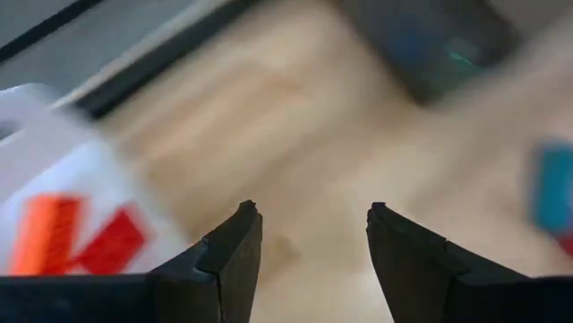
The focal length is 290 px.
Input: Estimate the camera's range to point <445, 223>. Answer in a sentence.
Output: Point <445, 223> sits 9.5 in from the camera.
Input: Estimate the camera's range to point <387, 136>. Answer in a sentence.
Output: Point <387, 136> sits 10.1 in from the camera.
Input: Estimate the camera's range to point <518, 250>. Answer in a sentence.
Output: Point <518, 250> sits 9.2 in from the camera.
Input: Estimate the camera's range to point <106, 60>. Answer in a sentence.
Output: Point <106, 60> sits 48.1 in from the camera.
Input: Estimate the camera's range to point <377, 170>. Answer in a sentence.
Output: Point <377, 170> sits 9.9 in from the camera.
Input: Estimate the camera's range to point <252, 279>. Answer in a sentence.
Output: Point <252, 279> sits 3.5 in from the camera.
